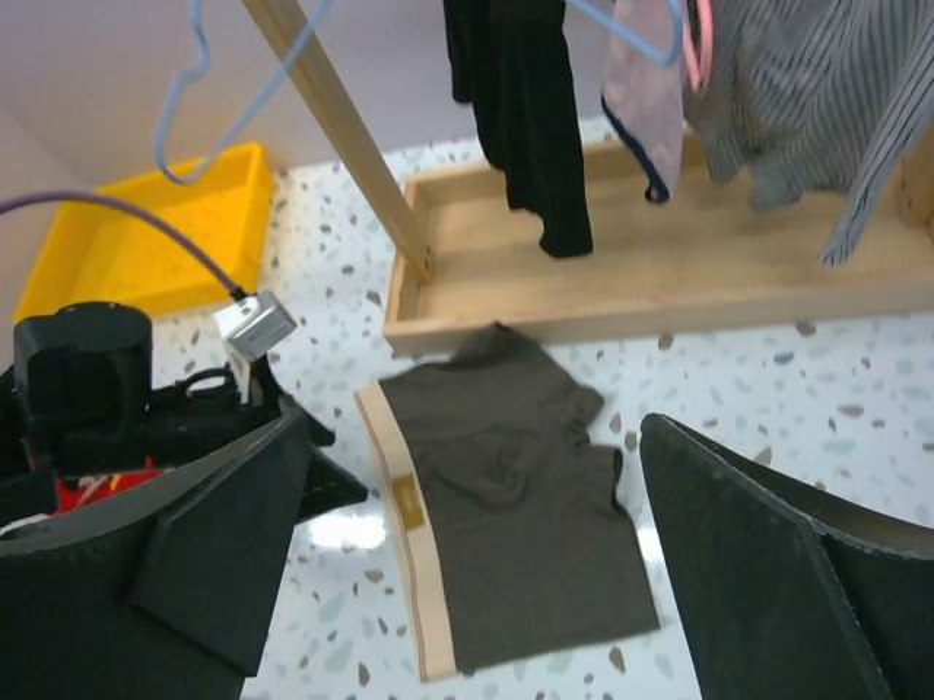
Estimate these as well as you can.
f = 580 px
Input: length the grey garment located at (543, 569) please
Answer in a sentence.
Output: The maximum extent of the grey garment located at (543, 569) is roughly 12.2 in.
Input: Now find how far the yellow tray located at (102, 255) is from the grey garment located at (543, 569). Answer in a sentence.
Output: The grey garment located at (543, 569) and the yellow tray located at (102, 255) sit about 33.8 in from each other.
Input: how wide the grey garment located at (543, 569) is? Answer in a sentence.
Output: To fit around the grey garment located at (543, 569), the fingers should spread 7.6 in.
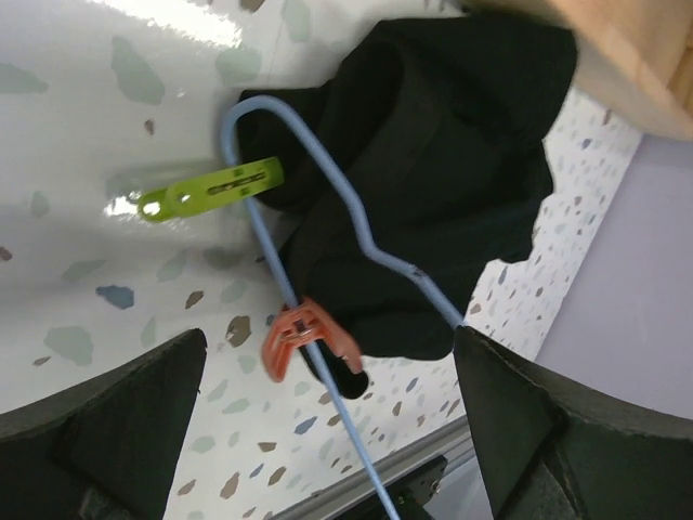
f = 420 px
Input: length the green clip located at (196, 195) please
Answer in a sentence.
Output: The maximum extent of the green clip located at (196, 195) is roughly 2.2 in.
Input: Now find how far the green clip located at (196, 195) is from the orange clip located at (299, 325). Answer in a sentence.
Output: The orange clip located at (299, 325) and the green clip located at (196, 195) sit about 2.8 in from each other.
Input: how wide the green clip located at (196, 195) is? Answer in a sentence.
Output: To fit around the green clip located at (196, 195), the fingers should spread 0.5 in.
